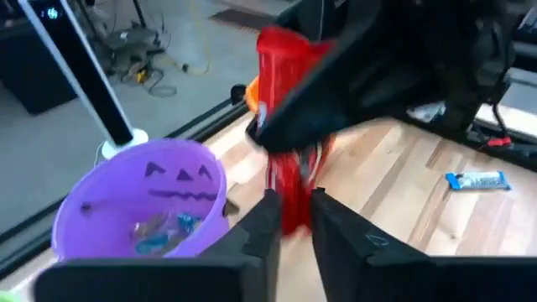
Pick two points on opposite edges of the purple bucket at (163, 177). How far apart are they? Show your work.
True size ≈ 17.6 cm
Opposite edges: (64, 200), (225, 197)
Size in the image = sqrt((225 - 64)^2 + (200 - 197)^2) = 161 px
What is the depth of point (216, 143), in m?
0.543
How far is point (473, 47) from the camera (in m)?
0.100
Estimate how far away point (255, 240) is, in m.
0.066
